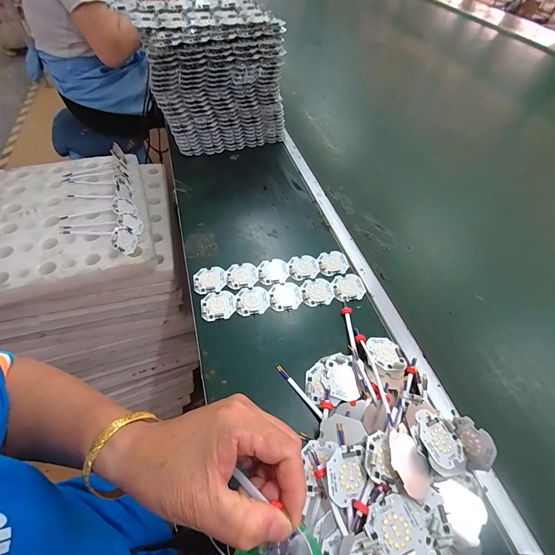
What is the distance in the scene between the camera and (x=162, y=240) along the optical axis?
0.637m

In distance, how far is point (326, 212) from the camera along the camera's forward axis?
56.3cm

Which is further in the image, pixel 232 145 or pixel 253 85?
pixel 232 145

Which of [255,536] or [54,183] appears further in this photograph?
[54,183]

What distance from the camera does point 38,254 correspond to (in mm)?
546

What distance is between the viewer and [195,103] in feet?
1.942

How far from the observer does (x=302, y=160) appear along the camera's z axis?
0.680 meters

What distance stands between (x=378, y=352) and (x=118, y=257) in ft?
1.503

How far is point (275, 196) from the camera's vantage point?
592mm

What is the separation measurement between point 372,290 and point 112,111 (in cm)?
115.4

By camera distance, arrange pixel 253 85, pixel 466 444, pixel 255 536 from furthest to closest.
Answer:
pixel 253 85 → pixel 466 444 → pixel 255 536

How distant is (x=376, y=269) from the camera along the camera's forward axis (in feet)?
1.630

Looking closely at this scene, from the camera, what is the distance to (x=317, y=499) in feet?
0.975

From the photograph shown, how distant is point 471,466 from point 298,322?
0.788 feet

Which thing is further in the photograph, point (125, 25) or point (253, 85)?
point (125, 25)

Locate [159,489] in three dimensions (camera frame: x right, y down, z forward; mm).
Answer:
(-67, 120, 177)

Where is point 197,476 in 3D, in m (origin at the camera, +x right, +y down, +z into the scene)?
(-0.046, 0.114, 0.178)

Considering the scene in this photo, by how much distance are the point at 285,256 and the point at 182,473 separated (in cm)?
36.0

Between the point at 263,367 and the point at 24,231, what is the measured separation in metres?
0.524

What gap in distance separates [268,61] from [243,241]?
13.33 inches

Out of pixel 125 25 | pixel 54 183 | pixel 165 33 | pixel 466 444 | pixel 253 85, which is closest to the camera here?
pixel 466 444

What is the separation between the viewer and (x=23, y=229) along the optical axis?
0.579 m

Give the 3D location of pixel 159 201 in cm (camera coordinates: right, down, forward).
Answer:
(-26.8, -17.3, 71.0)
